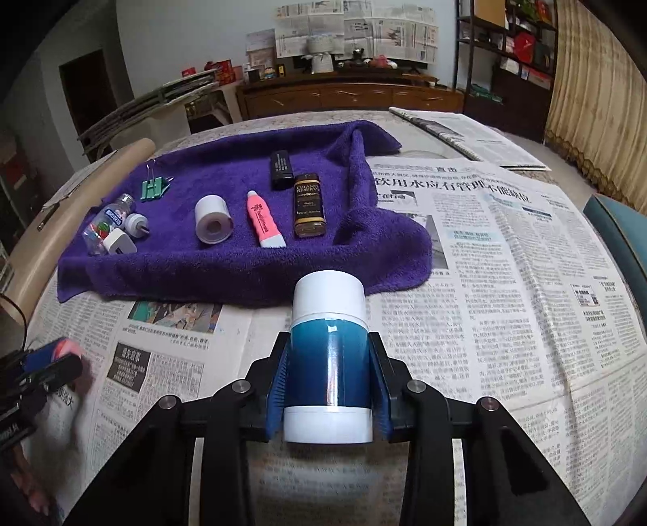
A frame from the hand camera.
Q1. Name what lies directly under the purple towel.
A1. Sheets of newspaper

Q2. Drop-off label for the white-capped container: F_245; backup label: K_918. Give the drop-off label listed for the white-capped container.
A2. The drop-off label for the white-capped container is F_245.

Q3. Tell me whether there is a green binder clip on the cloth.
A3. Yes, there is a green binder clip on the cloth.

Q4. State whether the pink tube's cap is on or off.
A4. The pink tube's cap is on.

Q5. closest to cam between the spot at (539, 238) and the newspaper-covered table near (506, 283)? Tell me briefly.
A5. The closer one is the newspaper-covered table near (506, 283).

